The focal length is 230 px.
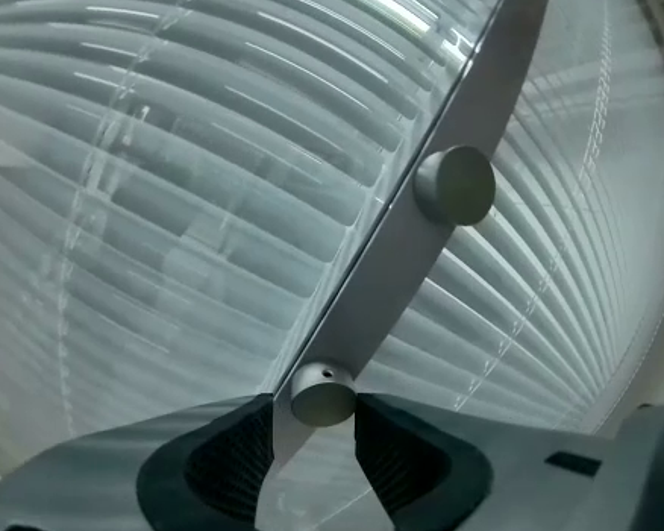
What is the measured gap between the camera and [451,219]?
0.264 ft

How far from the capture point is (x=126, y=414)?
4.54 inches

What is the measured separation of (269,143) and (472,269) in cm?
15.7

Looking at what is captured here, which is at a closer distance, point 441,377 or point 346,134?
point 346,134

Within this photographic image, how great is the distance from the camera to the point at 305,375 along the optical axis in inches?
4.09

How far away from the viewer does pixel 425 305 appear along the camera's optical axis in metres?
0.155

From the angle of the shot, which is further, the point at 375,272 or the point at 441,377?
the point at 441,377

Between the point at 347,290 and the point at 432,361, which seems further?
the point at 432,361

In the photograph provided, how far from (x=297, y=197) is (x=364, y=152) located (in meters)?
0.043

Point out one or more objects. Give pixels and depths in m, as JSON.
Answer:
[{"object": "small round metal knob", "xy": [319, 395], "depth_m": 0.095}]

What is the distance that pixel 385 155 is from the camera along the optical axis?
11.8cm

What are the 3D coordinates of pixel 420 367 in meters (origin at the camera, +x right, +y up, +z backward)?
(0.073, -0.082, -0.170)

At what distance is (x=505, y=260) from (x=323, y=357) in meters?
0.163

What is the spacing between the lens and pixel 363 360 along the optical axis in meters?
0.103

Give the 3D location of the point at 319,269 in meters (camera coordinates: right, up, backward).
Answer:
(-0.007, -0.002, -0.125)

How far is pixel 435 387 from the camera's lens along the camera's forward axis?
18.1 cm

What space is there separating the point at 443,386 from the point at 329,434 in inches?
4.37

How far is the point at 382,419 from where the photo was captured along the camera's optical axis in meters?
0.072
